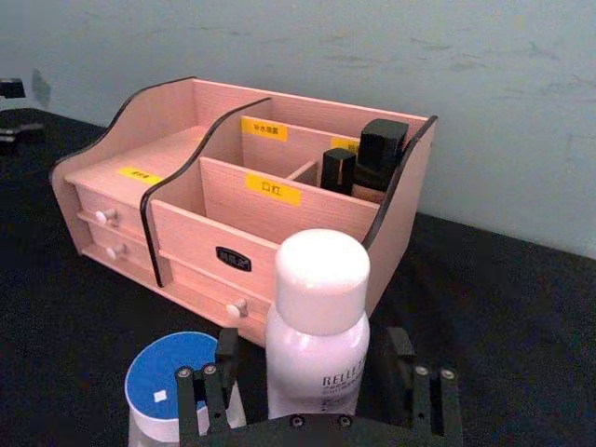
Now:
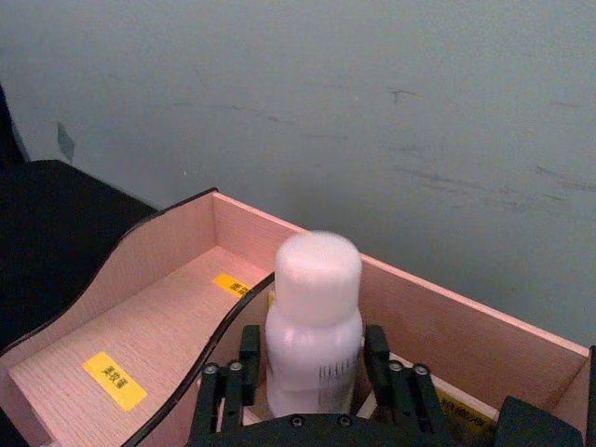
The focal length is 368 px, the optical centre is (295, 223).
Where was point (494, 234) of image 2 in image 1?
[392, 94]
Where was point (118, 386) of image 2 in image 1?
[144, 177]
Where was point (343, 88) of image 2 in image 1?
[284, 0]
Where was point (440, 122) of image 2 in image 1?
[350, 16]
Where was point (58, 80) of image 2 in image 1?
[33, 25]
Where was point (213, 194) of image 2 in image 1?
[193, 80]
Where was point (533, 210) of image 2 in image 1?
[412, 71]
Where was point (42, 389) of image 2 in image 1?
[92, 181]
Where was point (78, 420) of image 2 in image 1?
[122, 190]
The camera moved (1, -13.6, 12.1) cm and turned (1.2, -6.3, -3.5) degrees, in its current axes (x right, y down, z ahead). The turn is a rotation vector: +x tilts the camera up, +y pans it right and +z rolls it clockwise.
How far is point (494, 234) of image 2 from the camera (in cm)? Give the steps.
In image 1: (392, 94)
Lens distortion: small
Without the rotation = (392, 94) rotated by (-1.2, 6.3, 3.5) degrees = (444, 106)
Disparity in y = 106 − 234 = -128 px
Pixels from centre = 106 − 223 = -117 px
Depth = (focal length × move down − pixels from centre × move ahead) / disparity = (368 × (-13.6) − (-117) × 12.1) / (-128) = (-5004.8 − (-1415.7)) / (-128) = -3589.1 / (-128) = 28.0 cm
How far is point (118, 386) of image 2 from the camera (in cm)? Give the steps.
In image 1: (144, 177)
Lens distortion: small
Without the rotation = (144, 177) rotated by (-1.2, 6.3, 3.5) degrees = (192, 179)
Disparity in y = 179 − 386 = -207 px
Pixels from centre = 179 − 223 = -44 px
Depth = (focal length × move down − pixels from centre × move ahead) / disparity = (368 × (-13.6) − (-44) × 12.1) / (-207) = (-5004.8 − (-532.4)) / (-207) = -4472.4 / (-207) = 21.6 cm
